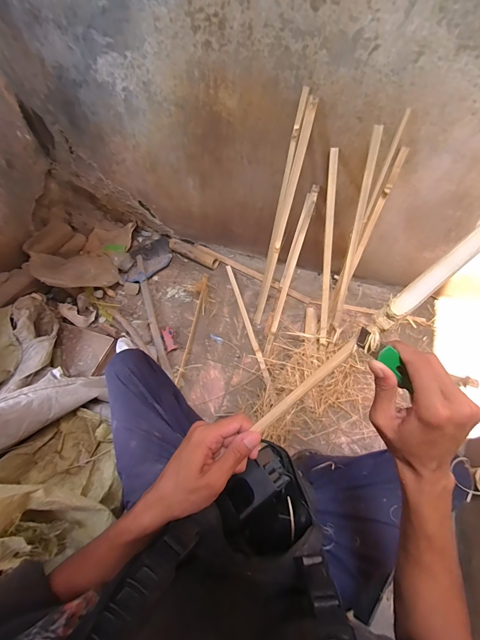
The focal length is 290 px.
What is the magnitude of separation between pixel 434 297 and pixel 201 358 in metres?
0.988

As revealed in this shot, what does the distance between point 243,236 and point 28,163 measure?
91.3 cm

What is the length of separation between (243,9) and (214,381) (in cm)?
102.6

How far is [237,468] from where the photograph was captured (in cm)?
32.9

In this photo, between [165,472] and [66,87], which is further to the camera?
[66,87]

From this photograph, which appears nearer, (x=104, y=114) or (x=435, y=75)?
(x=435, y=75)

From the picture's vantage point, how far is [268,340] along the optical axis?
1081 mm

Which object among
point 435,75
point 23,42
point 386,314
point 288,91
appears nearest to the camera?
point 386,314

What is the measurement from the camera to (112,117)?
1.004 m

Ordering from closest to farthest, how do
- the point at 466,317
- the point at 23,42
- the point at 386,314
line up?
the point at 386,314
the point at 23,42
the point at 466,317

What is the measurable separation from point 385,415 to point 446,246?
97.2 centimetres

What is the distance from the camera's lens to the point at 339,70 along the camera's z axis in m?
0.715

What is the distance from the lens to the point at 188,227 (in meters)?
1.330

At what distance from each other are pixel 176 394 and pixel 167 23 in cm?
95.2

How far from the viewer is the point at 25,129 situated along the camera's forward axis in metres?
1.132

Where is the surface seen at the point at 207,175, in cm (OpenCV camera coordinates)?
(-12.1, -53.4, 107.5)

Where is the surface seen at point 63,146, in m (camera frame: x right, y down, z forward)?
(-0.709, -0.696, 1.168)

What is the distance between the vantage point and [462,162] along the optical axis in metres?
0.773

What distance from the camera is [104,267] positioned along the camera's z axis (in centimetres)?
125.8

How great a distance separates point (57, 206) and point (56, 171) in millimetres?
165

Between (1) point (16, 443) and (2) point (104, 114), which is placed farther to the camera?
(2) point (104, 114)

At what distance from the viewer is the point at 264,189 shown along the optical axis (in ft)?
3.511

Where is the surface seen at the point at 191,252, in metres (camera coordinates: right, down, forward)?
(-0.224, -0.310, 1.332)
